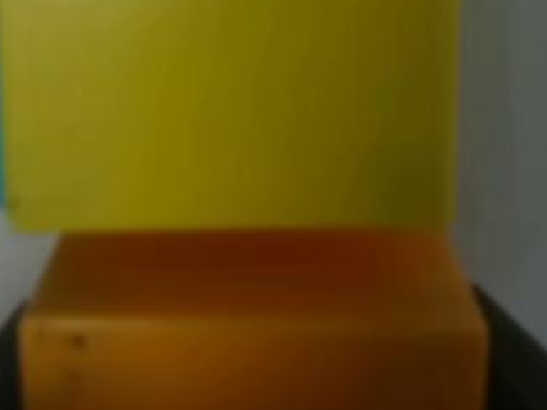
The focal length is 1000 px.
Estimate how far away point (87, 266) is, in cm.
10.2
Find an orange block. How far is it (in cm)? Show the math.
Pixel: (253, 379)
Edges: (20, 358), (485, 358)
Span in the image = 485 - 20 = 465 px
Actual span ≈ 4.3 cm
Distance = focal length · actual span / span in the image = 1000 · 4.3 / 465 = 9.2 cm
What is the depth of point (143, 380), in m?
0.095
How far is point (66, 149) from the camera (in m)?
0.086
